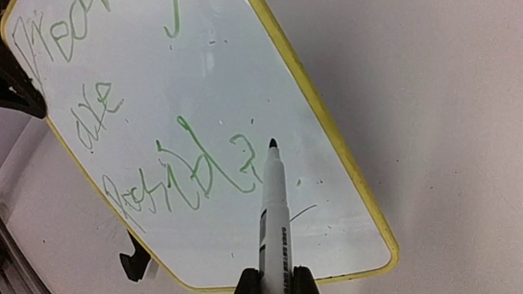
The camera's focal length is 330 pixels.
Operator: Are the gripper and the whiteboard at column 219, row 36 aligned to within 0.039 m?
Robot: Nope
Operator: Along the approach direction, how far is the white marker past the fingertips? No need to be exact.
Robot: Approximately 0.02 m
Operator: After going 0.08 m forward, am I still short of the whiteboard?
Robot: Yep
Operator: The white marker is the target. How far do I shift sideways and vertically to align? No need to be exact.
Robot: 0.00 m left, 0.01 m up
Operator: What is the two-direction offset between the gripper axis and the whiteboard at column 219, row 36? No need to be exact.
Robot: 0.03 m left, 0.05 m up
